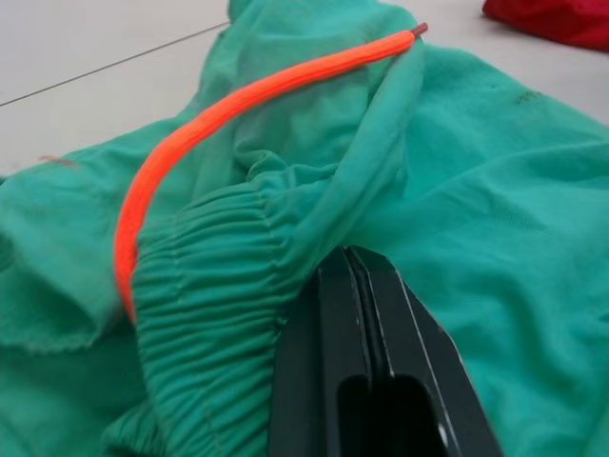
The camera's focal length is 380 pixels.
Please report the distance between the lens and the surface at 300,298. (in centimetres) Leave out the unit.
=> 7.1
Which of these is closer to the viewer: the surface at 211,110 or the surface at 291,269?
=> surface at 291,269
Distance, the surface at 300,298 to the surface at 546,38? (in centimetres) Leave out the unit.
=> 27.6
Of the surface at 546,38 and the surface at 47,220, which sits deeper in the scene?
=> surface at 546,38
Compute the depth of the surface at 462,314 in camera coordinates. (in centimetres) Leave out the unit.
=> 8.6
